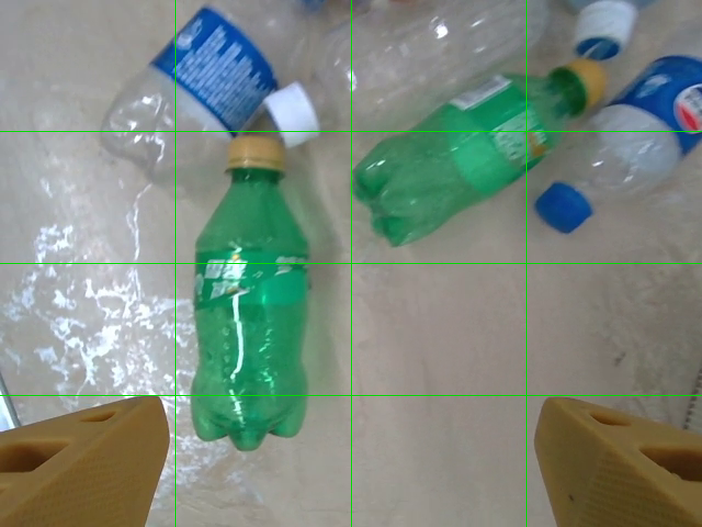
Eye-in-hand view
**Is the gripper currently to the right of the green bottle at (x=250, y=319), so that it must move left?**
yes

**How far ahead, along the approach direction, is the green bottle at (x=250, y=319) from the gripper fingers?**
approx. 106 mm

